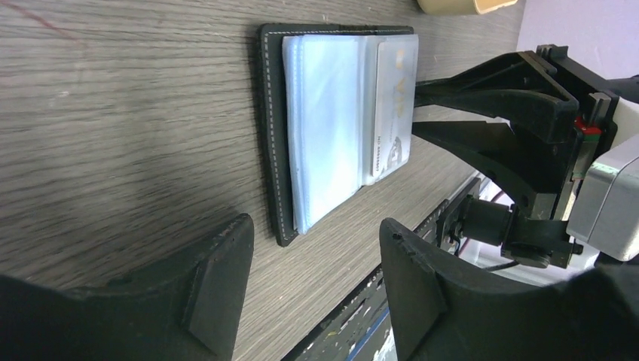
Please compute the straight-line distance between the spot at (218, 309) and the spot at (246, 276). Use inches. 1.5 in
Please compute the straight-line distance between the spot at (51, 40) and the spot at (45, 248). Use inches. 2.2 in
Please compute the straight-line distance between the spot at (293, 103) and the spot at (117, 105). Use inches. 2.7 in
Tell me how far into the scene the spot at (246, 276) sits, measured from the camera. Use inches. 5.4 in
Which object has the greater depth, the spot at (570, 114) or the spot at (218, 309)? the spot at (570, 114)
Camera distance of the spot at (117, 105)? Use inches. 3.8 in
